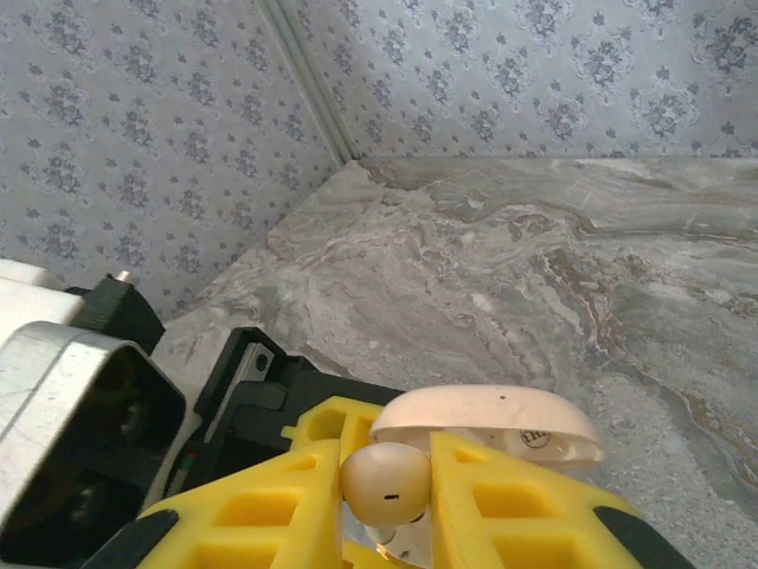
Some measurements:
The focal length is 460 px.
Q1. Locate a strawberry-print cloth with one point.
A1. The camera can't see the strawberry-print cloth from here.

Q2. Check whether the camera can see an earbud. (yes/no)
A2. Yes

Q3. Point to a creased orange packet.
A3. I can't find the creased orange packet in this picture.

